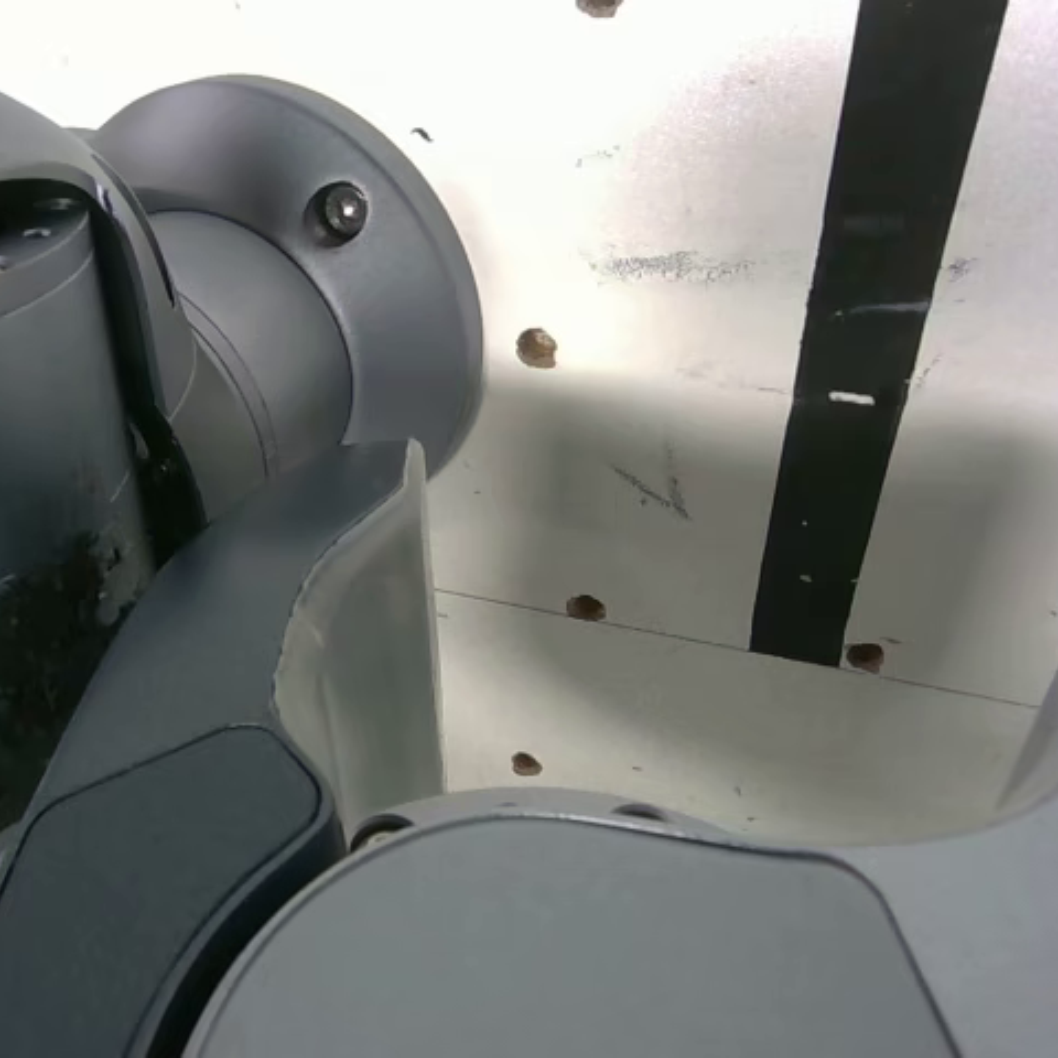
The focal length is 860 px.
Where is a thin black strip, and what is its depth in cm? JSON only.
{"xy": [862, 331], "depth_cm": 15.7}
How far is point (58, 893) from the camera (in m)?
0.064
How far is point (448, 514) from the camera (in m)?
0.217
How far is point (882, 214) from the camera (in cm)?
14.5
